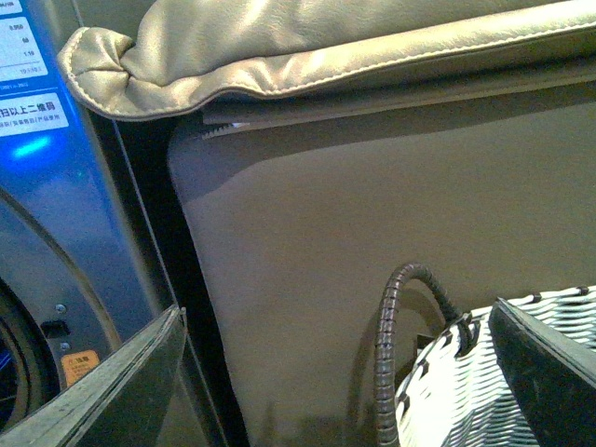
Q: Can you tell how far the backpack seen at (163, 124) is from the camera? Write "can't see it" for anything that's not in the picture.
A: can't see it
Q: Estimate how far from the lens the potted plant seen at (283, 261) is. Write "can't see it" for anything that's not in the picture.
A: can't see it
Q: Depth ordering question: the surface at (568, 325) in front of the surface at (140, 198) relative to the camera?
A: no
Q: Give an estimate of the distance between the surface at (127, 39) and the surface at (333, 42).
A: 12.4 cm
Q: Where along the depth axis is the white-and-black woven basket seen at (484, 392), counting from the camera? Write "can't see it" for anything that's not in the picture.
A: 34.1 cm
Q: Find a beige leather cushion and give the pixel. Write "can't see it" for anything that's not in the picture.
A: (326, 38)
